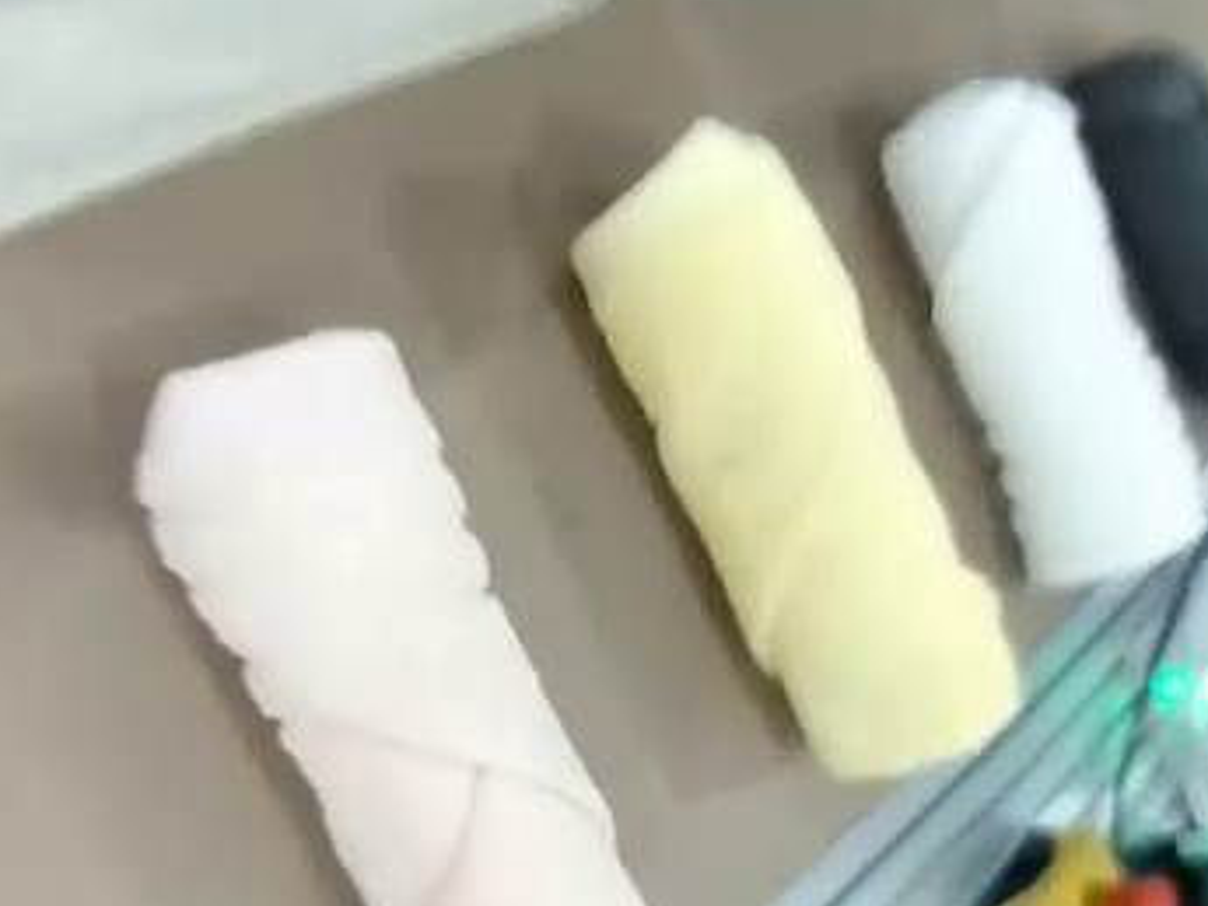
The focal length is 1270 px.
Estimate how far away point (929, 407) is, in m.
0.515
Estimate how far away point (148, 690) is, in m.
0.337
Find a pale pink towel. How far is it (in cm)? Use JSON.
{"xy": [302, 501], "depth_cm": 29.7}
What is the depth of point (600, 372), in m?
0.427
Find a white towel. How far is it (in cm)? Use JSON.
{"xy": [989, 176], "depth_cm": 46.3}
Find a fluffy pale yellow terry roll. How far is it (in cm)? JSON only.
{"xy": [723, 306], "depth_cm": 38.0}
